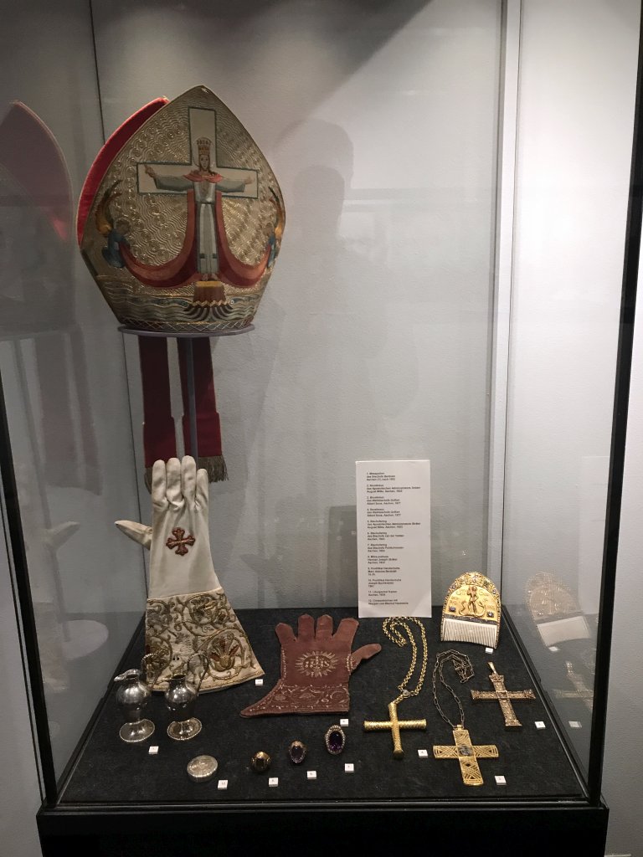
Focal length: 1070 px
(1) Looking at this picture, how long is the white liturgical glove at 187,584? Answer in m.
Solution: around 0.31 m
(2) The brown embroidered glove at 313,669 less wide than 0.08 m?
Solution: no
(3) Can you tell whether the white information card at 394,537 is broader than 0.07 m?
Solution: yes
